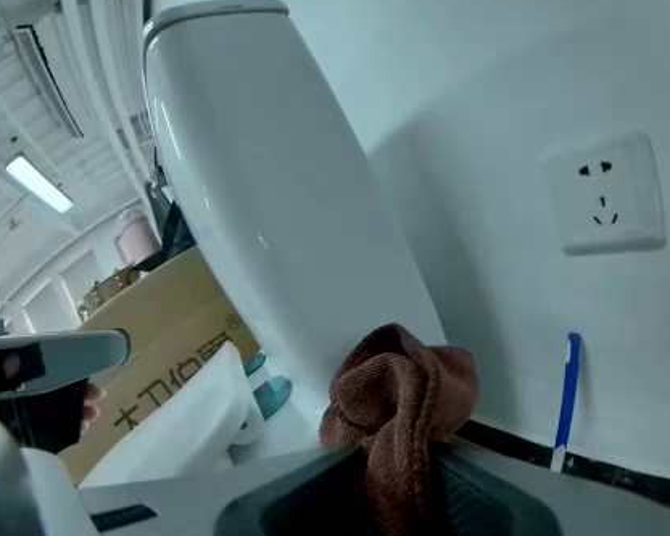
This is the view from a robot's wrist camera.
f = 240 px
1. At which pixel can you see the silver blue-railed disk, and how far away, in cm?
Can't see any silver blue-railed disk.
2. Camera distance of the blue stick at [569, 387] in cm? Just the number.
14.9
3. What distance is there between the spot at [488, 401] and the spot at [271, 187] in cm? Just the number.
41.1
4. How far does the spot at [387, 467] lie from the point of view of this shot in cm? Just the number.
6.7
